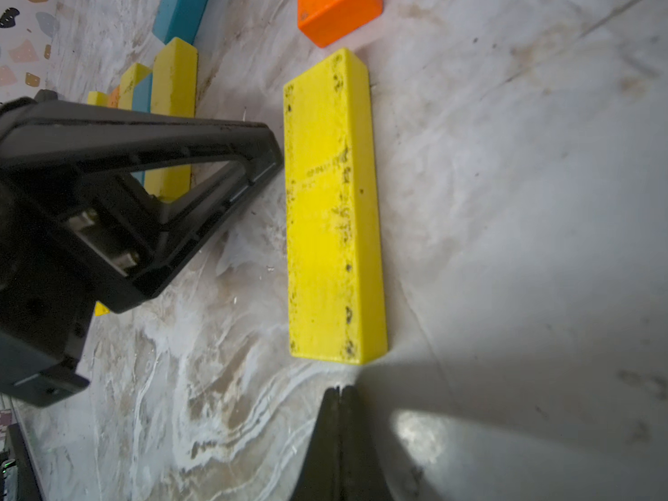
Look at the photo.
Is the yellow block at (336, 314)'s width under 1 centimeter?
No
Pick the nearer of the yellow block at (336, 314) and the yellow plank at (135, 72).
The yellow block
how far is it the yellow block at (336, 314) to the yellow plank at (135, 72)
Approx. 22.7 centimeters
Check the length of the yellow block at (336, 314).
Approx. 8.6 centimeters
